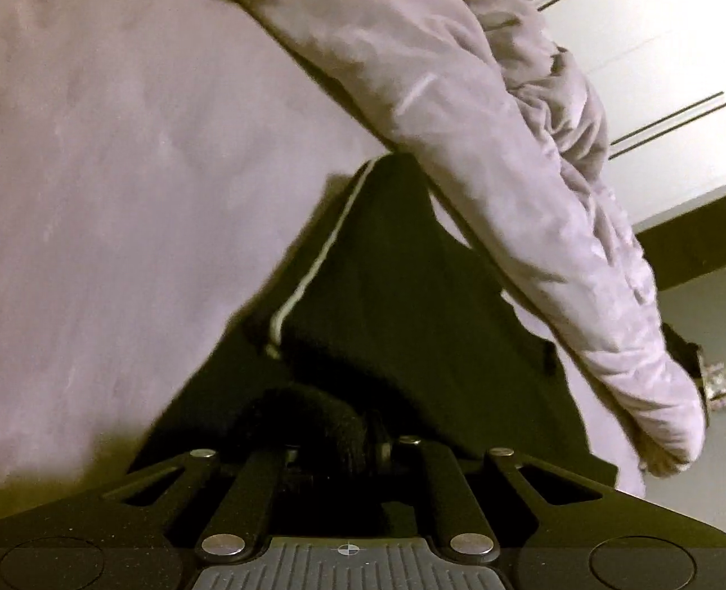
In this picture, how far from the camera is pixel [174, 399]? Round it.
Pixel [174, 399] is at a depth of 0.20 m.
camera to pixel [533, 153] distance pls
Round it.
Pixel [533, 153] sits 0.54 m from the camera.
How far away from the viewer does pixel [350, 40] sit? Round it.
The z-distance from the camera to pixel [350, 40] is 0.39 m.
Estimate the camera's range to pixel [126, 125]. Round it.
In camera coordinates, pixel [126, 125] has a depth of 0.23 m.
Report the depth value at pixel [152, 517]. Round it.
Pixel [152, 517] lies at roughly 0.06 m from the camera.
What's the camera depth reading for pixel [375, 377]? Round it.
Along the camera's viewing axis, pixel [375, 377] is 0.25 m out.
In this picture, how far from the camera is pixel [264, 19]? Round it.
The distance from the camera to pixel [264, 19] comes out to 0.37 m.
